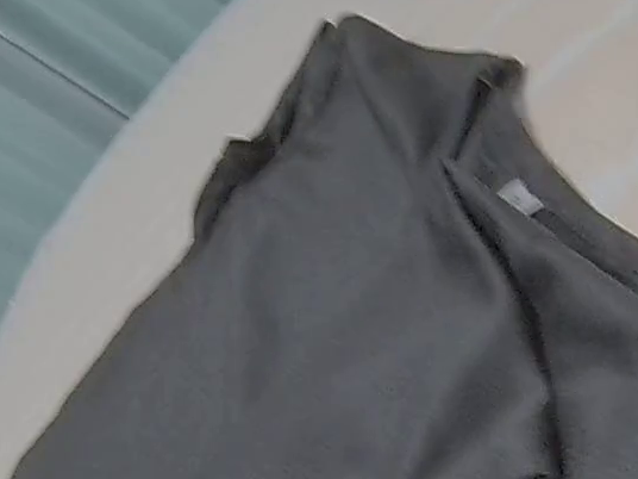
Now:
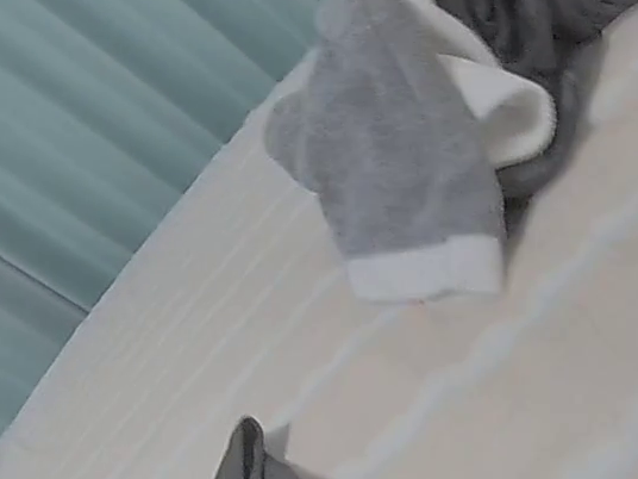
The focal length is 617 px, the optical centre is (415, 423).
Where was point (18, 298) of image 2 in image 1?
[67, 108]
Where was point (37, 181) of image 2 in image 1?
out of view
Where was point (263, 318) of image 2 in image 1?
[315, 28]
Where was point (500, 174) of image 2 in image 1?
out of view
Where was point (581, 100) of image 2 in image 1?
out of view
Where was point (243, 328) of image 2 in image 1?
[297, 41]
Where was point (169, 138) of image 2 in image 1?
out of view
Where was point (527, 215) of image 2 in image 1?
out of view
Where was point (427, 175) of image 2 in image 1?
out of view
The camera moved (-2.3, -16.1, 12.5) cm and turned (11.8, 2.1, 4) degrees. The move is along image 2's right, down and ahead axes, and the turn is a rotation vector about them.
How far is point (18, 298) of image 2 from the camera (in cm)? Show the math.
Same point in image 1: (67, 108)
Lens distortion: too large to triangulate
Depth by eye ≈ 146.5 cm
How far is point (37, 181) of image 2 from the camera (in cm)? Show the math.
Same point in image 1: out of view, so can't triangulate
Depth by eye ≈ 130.8 cm
